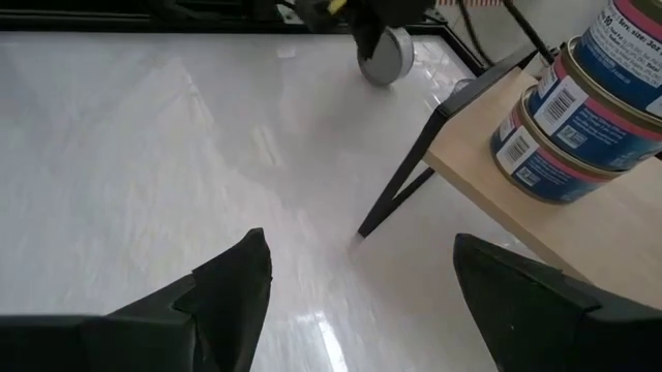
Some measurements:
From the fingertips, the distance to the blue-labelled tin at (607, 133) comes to 0.172 m.
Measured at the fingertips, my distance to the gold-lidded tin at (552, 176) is 0.179 m.
